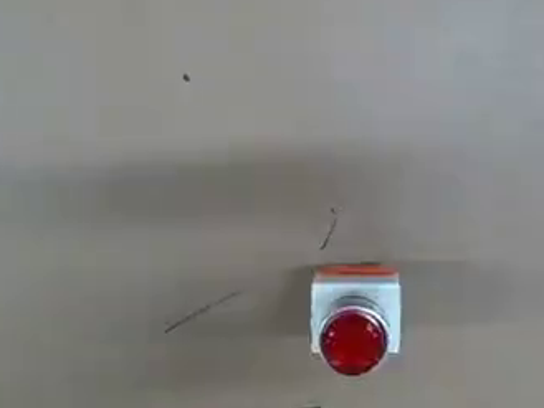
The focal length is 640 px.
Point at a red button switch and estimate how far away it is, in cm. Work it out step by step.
Location: (356, 322)
Endpoints: (329, 365), (378, 316)
Size in pixels = sqrt((378 - 329)^2 + (365 - 316)^2) = 69 px
Actual size ≈ 2.5 cm
Depth = focal length * actual size / size in pixels = 640 * 2.5 / 69 = 23.2 cm
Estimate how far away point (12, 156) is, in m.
0.31
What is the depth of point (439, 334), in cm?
31.3
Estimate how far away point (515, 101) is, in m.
0.30
